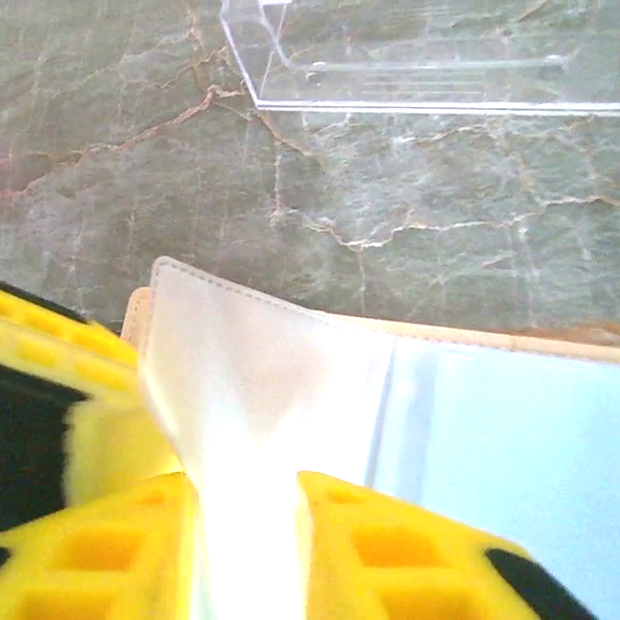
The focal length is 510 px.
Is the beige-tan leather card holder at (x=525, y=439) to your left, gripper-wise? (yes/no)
No.

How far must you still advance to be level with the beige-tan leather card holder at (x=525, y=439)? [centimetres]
1.4

